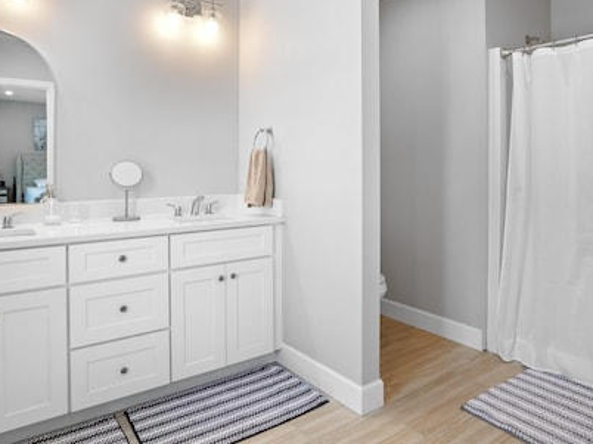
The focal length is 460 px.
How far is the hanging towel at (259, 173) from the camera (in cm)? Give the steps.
Opposite edges: (261, 147), (259, 207)
True span: about 36.5 cm
Span in the image = sqrt((261 - 259)^2 + (207 - 147)^2) = 60 px
Depth = focal length * true span / span in the image = 460 * 36.5 / 60 = 279.8 cm
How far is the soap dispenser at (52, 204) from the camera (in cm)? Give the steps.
Opposite edges: (47, 184), (55, 224)
True span: about 22.1 cm
Span in the image = sqrt((55 - 47)^2 + (224 - 184)^2) = 41 px
Depth = focal length * true span / span in the image = 460 * 22.1 / 41 = 248.0 cm
